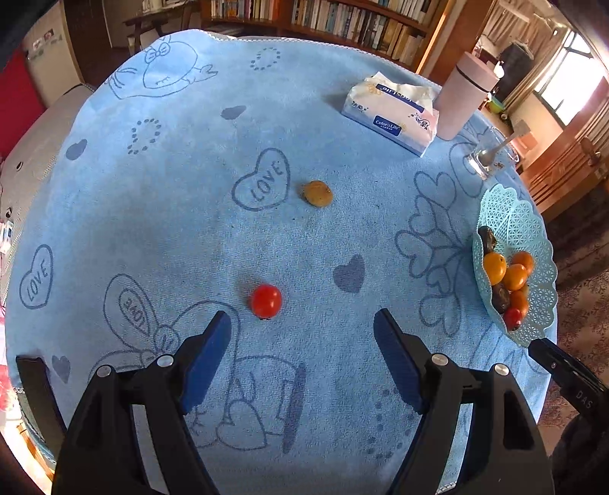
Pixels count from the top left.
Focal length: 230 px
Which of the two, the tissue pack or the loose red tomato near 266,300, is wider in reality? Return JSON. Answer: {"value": "tissue pack"}
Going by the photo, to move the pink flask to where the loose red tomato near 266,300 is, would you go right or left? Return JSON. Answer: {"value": "left"}
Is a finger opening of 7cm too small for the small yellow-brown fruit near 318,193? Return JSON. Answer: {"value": false}
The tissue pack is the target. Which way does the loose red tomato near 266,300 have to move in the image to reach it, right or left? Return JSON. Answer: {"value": "right"}
